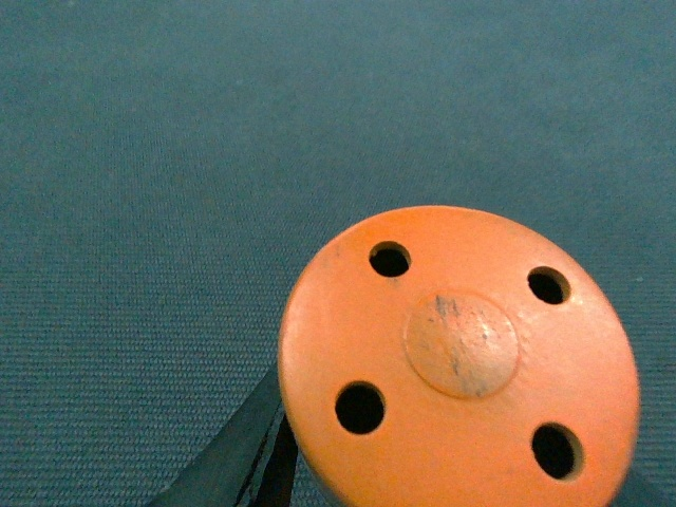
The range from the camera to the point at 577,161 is 243 millimeters.
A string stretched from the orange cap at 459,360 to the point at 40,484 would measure 143 millimeters.
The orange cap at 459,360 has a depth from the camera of 63 millimeters.
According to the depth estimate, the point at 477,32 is 356 millimeters from the camera.
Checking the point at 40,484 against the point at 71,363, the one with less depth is the point at 40,484.
